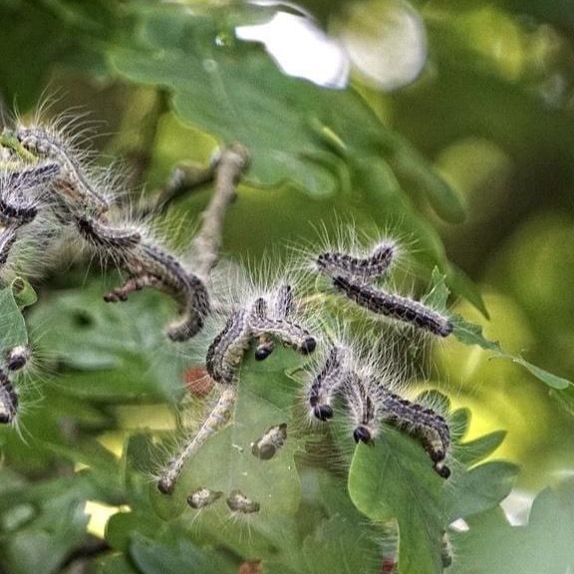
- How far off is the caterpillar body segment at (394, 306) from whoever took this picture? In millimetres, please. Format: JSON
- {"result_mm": 313}
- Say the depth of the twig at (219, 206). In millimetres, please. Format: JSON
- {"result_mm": 399}
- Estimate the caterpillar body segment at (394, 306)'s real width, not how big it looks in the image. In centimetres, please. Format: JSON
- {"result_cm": 0.4}
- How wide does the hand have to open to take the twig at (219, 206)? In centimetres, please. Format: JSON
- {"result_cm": 0.4}
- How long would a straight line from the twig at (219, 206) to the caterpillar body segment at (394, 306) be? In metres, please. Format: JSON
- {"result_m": 0.092}
